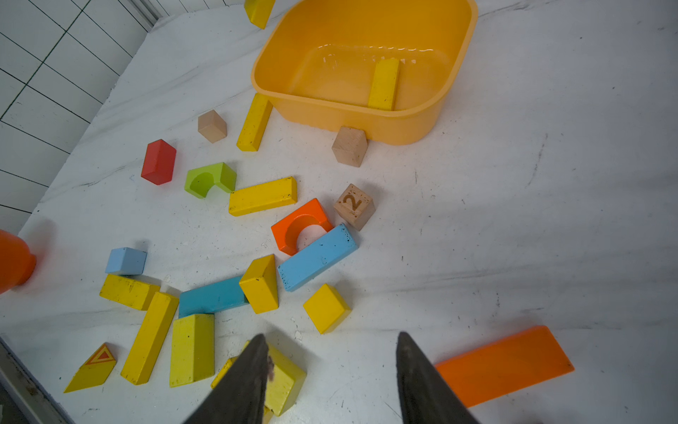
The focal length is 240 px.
Copying the photo's arrangement of the yellow bar block located at (152,334) and the numbered cube located at (354,206) onto a shelf, which side would the yellow bar block located at (152,334) occupy, left or right? left
If the yellow bar block located at (152,334) and the numbered cube located at (354,206) were swept rightward together in the camera's view, which of the yellow bar block located at (152,334) or the numbered cube located at (354,206) would be at the back, liable to be bumped from behind? the yellow bar block
